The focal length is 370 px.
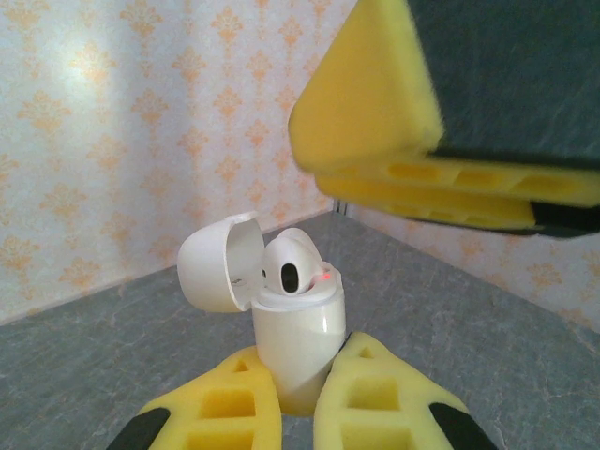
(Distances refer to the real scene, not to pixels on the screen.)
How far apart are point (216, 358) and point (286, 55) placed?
21.96 inches

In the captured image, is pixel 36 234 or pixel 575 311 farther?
pixel 575 311

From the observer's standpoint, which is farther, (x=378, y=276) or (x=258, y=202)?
(x=258, y=202)

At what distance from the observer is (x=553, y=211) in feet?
0.317

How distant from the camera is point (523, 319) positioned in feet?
2.040

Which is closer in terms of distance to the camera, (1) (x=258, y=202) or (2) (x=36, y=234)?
(2) (x=36, y=234)

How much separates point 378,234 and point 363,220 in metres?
0.108

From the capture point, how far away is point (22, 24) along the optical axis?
1.423 feet

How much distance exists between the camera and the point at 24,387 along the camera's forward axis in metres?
0.435

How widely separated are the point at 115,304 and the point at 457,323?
21.65 inches

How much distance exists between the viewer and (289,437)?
15.90 inches

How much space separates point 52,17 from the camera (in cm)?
45.0

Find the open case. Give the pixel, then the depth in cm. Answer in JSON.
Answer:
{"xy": [298, 320], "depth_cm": 7.2}

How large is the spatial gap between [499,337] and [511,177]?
608mm

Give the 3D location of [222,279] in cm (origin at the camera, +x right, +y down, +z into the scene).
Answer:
(-1.5, 1.1, 7.4)

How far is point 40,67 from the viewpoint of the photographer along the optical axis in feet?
1.510

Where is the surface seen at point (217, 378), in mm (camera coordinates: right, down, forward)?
(-15, 30, 72)

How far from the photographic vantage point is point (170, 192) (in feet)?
2.125
